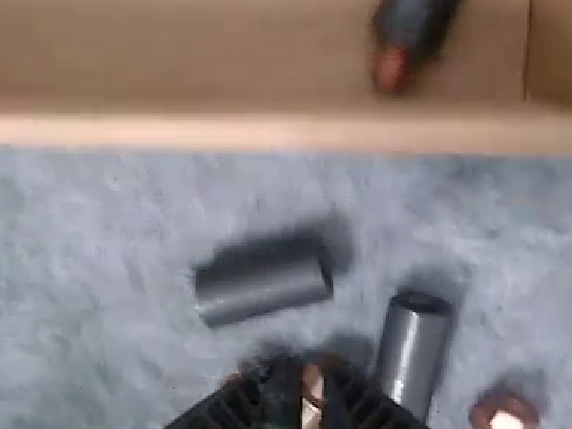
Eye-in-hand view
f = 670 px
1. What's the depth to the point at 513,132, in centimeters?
Approximately 10.4 cm.
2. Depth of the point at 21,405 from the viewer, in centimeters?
20.0 cm or so.
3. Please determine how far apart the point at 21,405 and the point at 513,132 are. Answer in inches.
Approximately 6.4 in.
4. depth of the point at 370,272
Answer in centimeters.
Depth: 18.1 cm.
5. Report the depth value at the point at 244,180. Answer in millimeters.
Around 178 mm.
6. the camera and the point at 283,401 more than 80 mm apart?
yes
